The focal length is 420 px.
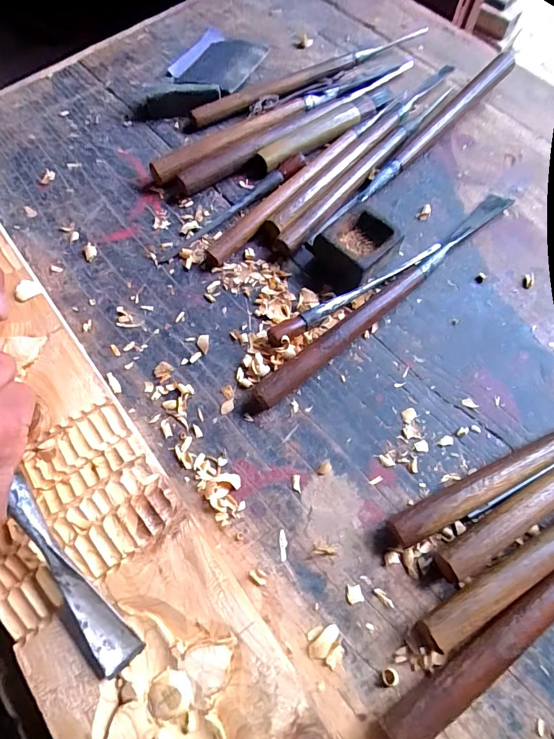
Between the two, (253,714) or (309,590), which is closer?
(253,714)

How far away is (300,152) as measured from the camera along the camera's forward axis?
0.347 m

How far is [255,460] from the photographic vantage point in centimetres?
26.0

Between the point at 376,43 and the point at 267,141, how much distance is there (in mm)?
180

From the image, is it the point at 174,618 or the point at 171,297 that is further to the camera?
the point at 171,297

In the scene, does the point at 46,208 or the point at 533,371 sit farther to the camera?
the point at 46,208

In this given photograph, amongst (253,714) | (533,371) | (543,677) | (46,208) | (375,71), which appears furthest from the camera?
(375,71)

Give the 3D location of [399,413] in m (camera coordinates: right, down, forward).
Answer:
(0.080, 0.029, 0.273)

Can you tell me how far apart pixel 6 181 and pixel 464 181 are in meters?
0.386

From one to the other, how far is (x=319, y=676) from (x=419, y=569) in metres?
0.077

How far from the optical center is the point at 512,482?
239mm

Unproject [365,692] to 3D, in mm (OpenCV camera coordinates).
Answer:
(45, 166, 214)

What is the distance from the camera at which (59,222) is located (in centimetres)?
33.3

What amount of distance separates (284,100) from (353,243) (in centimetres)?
16.4

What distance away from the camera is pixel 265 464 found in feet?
0.851

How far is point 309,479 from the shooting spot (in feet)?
0.837

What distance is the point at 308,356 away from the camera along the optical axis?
10.60 inches

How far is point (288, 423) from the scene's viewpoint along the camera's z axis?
0.886 feet

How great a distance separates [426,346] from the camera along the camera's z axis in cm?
29.3

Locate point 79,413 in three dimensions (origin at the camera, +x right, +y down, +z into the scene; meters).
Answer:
(-0.115, 0.026, 0.241)

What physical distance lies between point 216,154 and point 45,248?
6.14 inches

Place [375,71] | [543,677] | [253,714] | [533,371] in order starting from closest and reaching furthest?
[253,714] < [543,677] < [533,371] < [375,71]

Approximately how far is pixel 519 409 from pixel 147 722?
0.884ft
